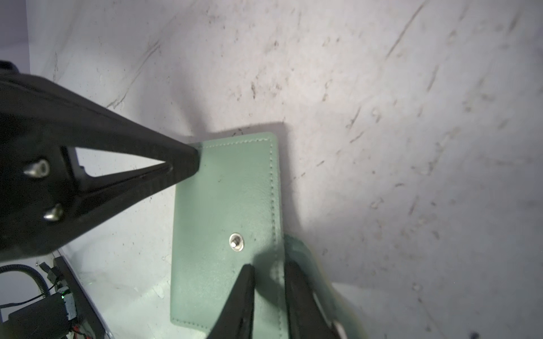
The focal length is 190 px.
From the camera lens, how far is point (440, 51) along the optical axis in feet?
0.202

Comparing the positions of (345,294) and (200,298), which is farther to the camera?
(200,298)

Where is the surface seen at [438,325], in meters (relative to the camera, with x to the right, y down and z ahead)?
(0.062, 0.054, 0.069)

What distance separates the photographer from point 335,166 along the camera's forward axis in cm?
8.2

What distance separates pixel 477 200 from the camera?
60 millimetres

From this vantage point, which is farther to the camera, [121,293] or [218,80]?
[121,293]

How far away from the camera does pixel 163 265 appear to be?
0.162 m

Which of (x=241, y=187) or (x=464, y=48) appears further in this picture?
(x=241, y=187)

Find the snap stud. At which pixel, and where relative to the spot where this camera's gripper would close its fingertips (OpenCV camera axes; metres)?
(237,242), offset (-0.017, -0.013, 0.005)

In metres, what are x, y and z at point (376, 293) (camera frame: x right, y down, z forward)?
(0.045, 0.049, 0.078)

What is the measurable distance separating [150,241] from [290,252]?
0.461ft

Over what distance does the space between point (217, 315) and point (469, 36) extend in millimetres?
155

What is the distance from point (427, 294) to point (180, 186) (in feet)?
0.424

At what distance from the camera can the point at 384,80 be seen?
0.070 meters

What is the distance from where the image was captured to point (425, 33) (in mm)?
63

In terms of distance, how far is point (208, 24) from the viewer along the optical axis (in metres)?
0.111

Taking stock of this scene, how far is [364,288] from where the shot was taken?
0.081 meters

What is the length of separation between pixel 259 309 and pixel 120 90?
0.200 m
